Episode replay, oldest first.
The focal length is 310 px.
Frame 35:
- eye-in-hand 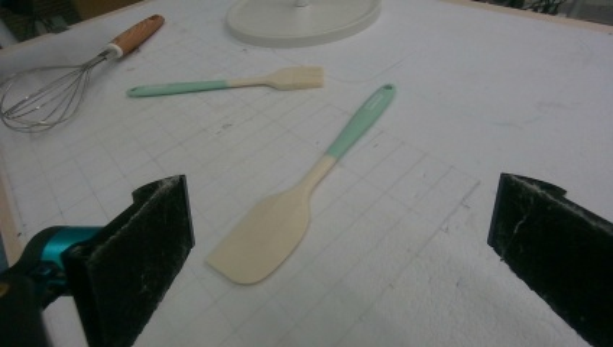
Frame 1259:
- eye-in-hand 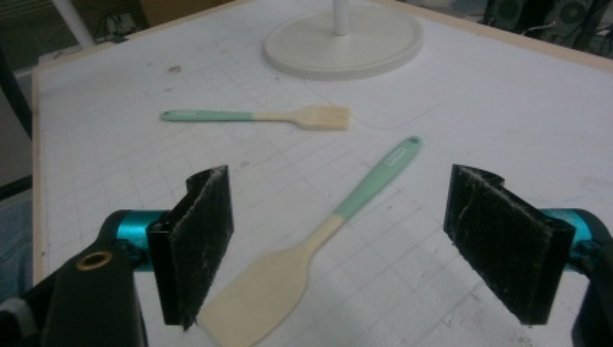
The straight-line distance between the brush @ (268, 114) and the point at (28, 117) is 12.2 in.
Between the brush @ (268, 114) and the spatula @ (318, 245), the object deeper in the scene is the brush.
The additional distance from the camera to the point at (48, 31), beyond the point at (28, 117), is 81.5 in.
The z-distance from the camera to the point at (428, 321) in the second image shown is 6.6 in.
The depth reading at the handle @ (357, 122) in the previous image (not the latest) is 9.8 in.
